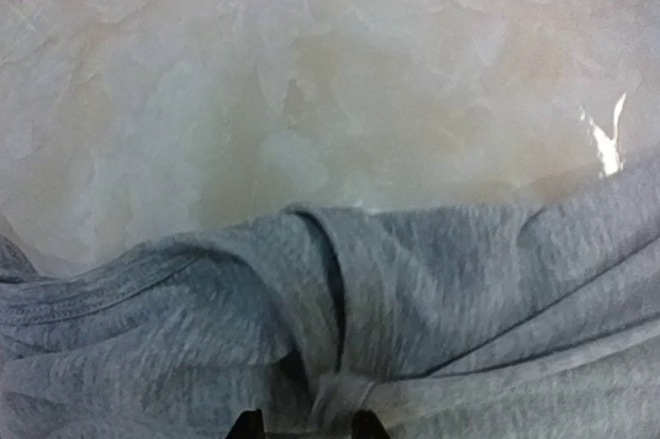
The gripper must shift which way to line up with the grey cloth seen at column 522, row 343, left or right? right
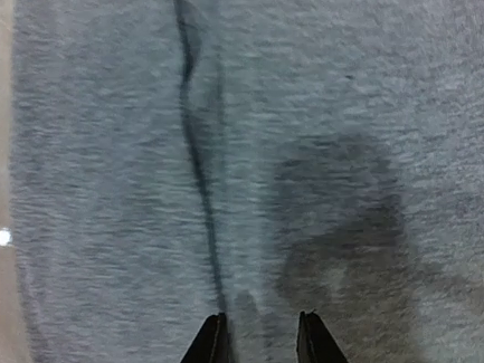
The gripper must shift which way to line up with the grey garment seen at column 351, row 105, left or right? right
